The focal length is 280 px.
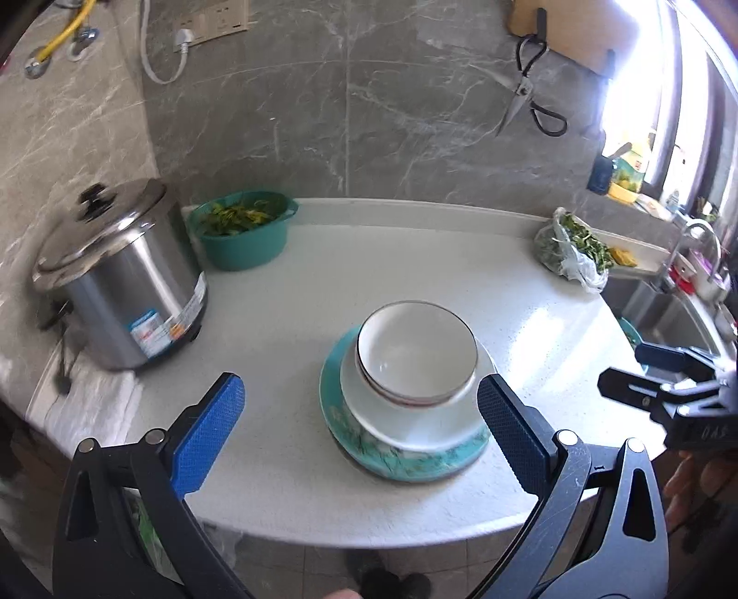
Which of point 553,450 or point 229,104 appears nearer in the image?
point 553,450

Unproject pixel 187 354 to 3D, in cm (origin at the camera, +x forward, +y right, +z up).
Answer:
(34.6, -24.4, -7.7)

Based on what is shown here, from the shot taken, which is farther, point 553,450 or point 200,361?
point 200,361

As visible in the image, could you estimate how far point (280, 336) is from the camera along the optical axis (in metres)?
0.380

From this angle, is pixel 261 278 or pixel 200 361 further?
pixel 261 278

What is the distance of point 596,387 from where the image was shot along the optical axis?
305 mm

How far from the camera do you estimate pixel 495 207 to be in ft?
1.919

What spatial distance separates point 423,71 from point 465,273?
1.267 ft

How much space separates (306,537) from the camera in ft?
0.664

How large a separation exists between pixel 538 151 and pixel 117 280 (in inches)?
30.61

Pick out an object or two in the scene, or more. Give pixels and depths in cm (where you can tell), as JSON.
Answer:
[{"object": "white towel", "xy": [92, 401]}, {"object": "steel rice cooker", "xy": [119, 286], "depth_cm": 22.8}, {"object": "teal patterned plate", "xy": [406, 456]}, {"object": "white counter", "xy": [285, 323], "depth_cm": 39.7}, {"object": "larger white bowl", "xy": [415, 419]}]

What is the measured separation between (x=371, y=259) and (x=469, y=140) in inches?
12.59

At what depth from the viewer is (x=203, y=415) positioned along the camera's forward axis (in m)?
0.082

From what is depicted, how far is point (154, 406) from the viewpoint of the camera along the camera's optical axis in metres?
0.284

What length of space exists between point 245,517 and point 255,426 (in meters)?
0.108

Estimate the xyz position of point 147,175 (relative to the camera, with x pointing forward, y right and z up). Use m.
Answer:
(0.424, -0.435, 0.255)

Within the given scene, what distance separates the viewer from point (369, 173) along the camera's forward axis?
1.718 feet

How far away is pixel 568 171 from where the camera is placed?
51.6 centimetres
